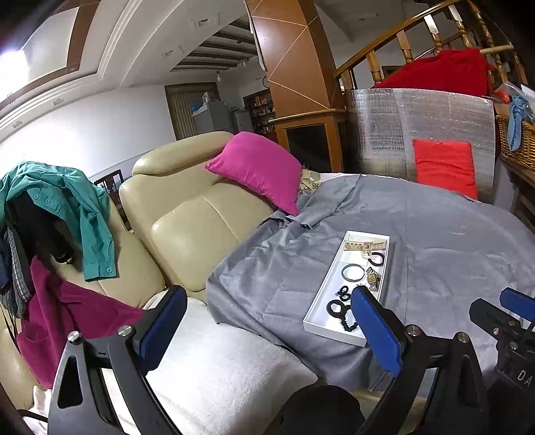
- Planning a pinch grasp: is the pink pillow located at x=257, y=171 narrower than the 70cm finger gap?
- Yes
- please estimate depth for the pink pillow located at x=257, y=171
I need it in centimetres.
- 76.2cm
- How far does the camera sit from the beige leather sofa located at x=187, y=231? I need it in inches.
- 26.2in
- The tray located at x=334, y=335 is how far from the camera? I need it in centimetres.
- 34.8cm
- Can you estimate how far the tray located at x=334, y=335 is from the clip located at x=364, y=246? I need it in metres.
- 0.287m
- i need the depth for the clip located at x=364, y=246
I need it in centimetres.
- 53.8cm
